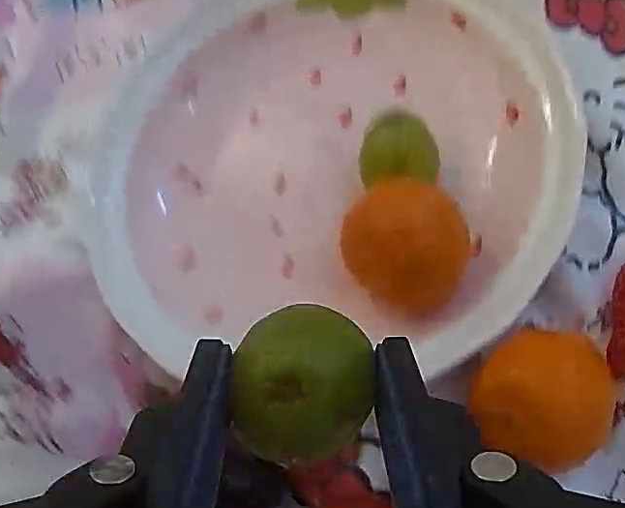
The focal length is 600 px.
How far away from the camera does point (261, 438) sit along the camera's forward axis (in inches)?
4.68

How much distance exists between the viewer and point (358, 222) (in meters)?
0.19

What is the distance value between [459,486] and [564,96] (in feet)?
0.53

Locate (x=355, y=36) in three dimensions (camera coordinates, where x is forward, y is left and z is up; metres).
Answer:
(0.257, -0.020, 0.098)

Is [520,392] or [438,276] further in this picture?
[438,276]

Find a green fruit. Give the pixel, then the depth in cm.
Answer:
(301, 382), 11.6 cm

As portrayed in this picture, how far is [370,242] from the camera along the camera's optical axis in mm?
189

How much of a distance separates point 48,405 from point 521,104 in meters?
0.23

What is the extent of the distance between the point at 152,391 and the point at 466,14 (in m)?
0.20

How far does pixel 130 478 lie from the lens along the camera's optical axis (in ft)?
0.26

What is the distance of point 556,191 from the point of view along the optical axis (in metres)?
0.19

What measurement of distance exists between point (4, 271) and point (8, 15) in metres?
0.17

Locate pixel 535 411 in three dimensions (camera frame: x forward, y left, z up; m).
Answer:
(0.152, -0.061, -0.044)

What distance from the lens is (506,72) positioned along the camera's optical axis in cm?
21.8

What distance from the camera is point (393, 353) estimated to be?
11.4cm

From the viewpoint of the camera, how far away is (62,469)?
0.22m

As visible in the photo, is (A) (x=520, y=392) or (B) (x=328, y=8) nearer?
(A) (x=520, y=392)

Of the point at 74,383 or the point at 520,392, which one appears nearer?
the point at 520,392
